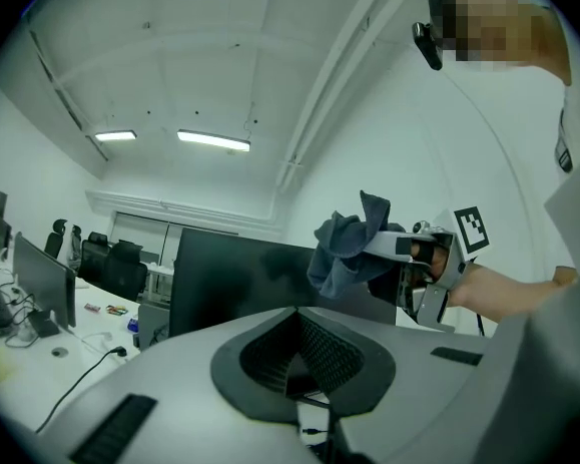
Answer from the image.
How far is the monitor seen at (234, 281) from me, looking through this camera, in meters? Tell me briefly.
Depth: 0.271 metres.
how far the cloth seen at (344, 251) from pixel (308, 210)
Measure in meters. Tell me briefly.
Roughly 2.265 metres.
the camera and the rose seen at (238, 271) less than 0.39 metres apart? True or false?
I can't see the rose here.
